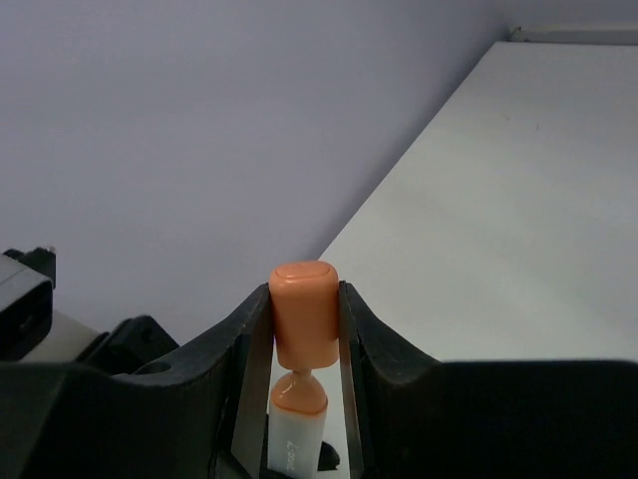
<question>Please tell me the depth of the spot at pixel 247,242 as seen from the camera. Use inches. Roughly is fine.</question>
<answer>25 inches</answer>
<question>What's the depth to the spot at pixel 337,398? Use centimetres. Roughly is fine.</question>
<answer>51 centimetres</answer>
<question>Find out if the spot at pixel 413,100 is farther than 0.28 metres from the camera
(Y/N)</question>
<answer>Y</answer>
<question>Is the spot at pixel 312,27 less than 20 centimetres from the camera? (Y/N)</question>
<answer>N</answer>
